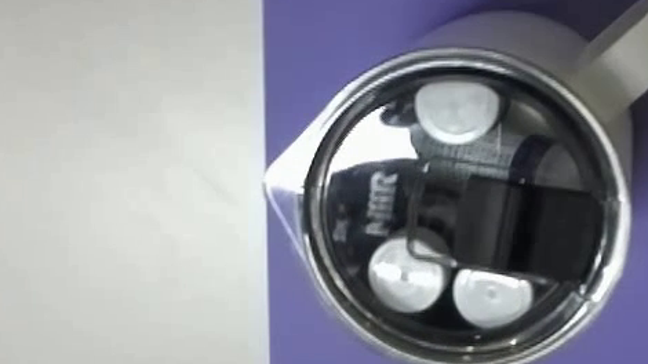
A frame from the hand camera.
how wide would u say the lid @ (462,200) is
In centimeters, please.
7.8 cm.

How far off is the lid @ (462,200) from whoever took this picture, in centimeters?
25.6 cm.

